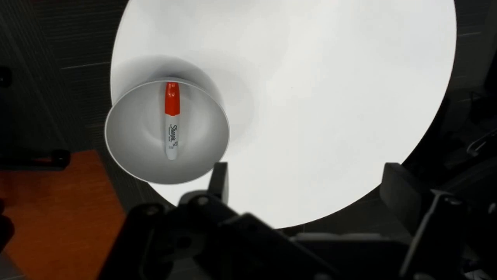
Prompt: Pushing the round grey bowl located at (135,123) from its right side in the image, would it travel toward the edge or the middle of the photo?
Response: The edge.

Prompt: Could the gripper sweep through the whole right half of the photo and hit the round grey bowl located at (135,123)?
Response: No.

